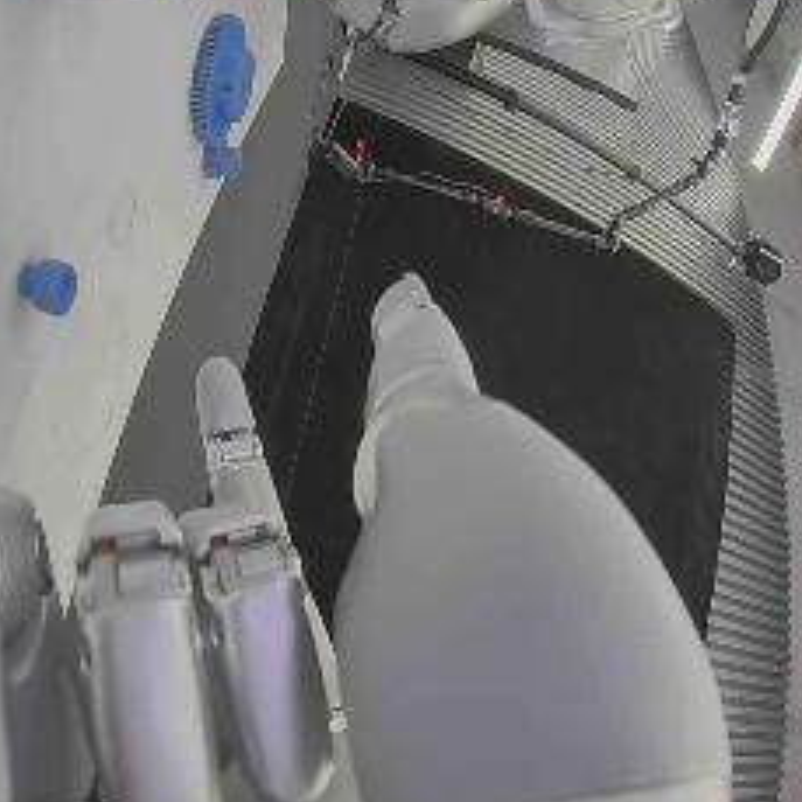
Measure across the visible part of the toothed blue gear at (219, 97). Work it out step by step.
Physical size ~ 7.8 cm
Endpoints: (207, 174), (233, 15)
Apparent size = sqrt((233 - 207)**2 + (174 - 15)**2) = 161 px
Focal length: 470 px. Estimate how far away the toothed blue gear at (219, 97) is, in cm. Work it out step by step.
Depth = focal length * physical size / apparent size = 470 * 7.8 / 161 = 22.8 cm
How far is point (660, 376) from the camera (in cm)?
113.4
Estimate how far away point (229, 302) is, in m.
0.448
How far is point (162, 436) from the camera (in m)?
0.341
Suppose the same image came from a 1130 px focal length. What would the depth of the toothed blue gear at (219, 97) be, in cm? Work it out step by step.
Depth = focal length * physical size / apparent size = 1130 * 7.8 / 161 = 54.7 cm
